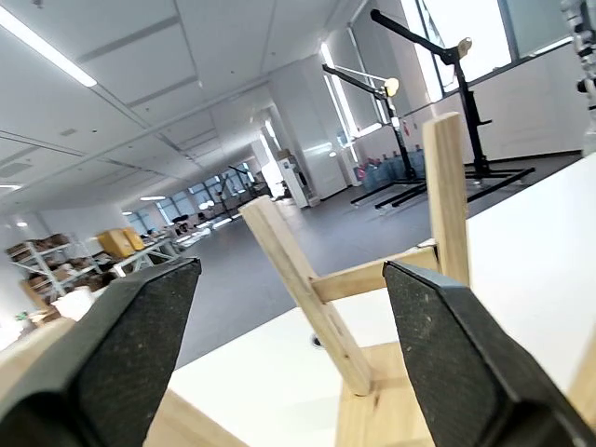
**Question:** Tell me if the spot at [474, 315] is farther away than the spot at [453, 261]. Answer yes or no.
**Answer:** No

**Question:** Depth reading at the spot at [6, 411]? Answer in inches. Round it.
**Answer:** Approx. 3 inches

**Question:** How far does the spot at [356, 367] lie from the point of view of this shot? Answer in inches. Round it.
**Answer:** Approx. 10 inches

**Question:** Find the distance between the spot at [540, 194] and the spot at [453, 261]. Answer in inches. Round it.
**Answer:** Approx. 20 inches

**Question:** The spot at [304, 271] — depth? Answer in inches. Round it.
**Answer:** Approx. 9 inches

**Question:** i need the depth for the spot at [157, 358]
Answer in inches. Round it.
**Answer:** Approx. 3 inches

